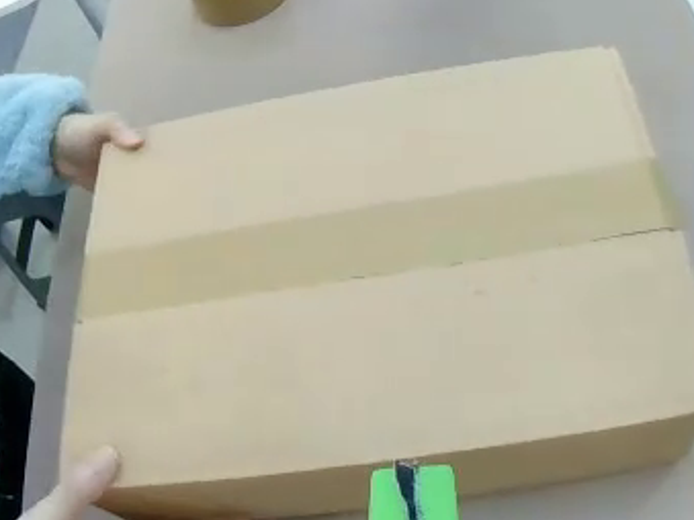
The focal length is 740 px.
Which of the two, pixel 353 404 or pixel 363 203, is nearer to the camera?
pixel 353 404

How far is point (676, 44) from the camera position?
0.59m

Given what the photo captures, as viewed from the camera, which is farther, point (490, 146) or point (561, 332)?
point (490, 146)

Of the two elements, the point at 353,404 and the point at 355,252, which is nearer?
the point at 353,404

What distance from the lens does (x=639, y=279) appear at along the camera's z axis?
371 millimetres

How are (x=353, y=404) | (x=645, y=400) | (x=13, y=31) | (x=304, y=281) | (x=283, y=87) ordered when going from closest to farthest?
(x=645, y=400) → (x=353, y=404) → (x=304, y=281) → (x=283, y=87) → (x=13, y=31)

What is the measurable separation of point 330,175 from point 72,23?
2.38 metres

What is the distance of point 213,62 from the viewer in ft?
2.31

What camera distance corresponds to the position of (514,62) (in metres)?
0.47

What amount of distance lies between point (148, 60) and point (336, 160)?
0.37m

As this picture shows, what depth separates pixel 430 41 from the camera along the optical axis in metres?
0.65

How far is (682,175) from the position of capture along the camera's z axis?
0.52 m

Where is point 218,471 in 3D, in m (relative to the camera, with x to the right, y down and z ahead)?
(-0.067, 0.109, 0.369)

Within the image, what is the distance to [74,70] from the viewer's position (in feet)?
7.53

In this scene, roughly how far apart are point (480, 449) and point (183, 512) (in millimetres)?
191

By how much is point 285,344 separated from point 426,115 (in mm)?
172

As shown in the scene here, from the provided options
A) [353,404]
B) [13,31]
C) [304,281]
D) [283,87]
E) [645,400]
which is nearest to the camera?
[645,400]

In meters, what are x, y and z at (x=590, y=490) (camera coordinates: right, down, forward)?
(0.148, 0.139, 0.418)

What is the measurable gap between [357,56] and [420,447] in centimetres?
41.4

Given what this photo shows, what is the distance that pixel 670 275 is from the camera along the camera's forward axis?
14.44 inches

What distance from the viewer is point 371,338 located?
38.9 cm

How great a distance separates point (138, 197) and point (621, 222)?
0.991ft

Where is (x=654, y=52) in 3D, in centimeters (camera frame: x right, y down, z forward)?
(26.3, -18.2, 58.6)
